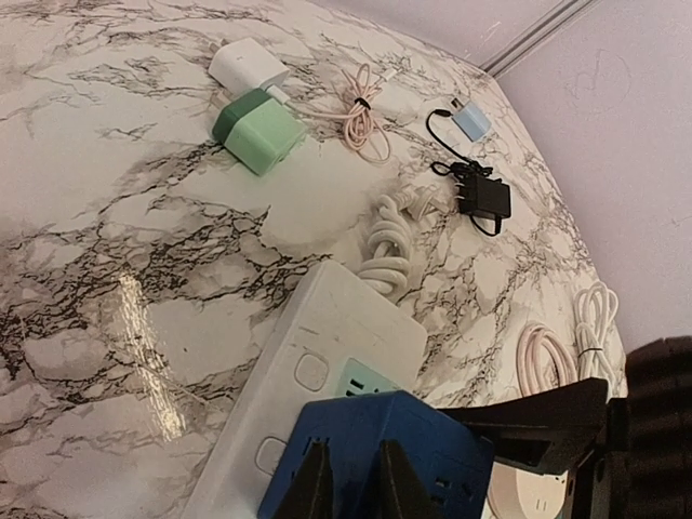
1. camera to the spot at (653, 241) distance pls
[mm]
Roughly 510 millimetres from the viewpoint.
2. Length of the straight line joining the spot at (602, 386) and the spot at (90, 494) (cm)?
That's roughly 20.2 centimetres.
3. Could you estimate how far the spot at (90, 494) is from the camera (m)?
Close to 0.106 metres.
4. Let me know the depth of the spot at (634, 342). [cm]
About 55.6 centimetres.
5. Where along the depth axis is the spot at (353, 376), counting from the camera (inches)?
Roughly 6.7 inches.
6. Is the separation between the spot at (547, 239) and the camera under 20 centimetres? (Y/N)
N
